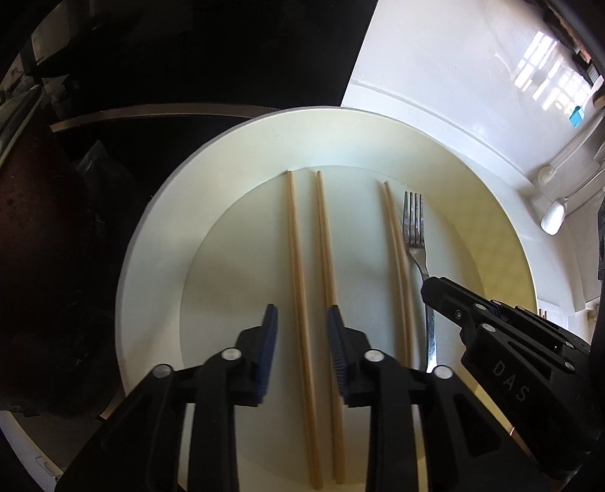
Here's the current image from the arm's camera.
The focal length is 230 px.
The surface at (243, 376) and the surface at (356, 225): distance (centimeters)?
13.4 centimeters
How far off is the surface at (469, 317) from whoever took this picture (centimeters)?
8.7 centimeters
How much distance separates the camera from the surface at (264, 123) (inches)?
5.1 inches
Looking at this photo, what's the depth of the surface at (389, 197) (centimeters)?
18.7 centimeters
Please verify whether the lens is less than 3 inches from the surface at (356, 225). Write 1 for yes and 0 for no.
0
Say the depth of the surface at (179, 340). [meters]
0.120 meters
